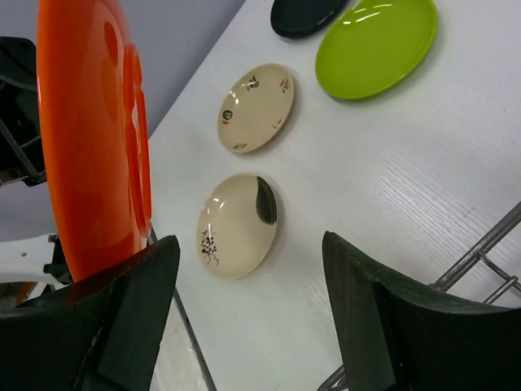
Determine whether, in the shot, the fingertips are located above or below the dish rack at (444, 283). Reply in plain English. In the shot, the fingertips are above the dish rack at (444, 283).
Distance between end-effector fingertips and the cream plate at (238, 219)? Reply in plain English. About 317 mm.
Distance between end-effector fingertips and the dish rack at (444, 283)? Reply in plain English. About 158 mm.
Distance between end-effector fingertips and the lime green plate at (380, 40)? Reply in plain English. About 357 mm.
